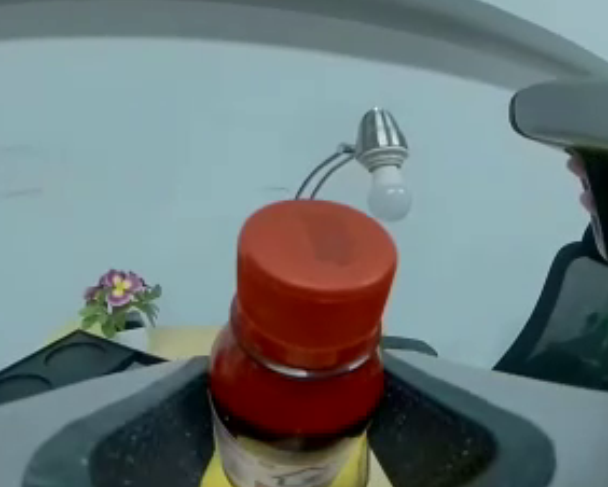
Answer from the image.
### For this photo, is the spot at (518, 39) or the spot at (149, 1) closer to the camera?
spot at (149, 1)

### For this photo, is the spot at (415, 24) or the spot at (197, 5) closer to the camera?
spot at (197, 5)

### need distance the spot at (197, 5) to the spot at (149, 1)
I need it in inches. Digits only.
4.5

### How far does the spot at (20, 1) lie from the point of view of this shot? I need it in inches. Digits only.
18.9

### Please compute the straight-line distance between the spot at (518, 39) and the spot at (214, 63). I need it in inches. Digits only.
36.8

### How far do you reckon the spot at (74, 48) is from the spot at (20, 1)? I need it in inches. Digits only.
8.2

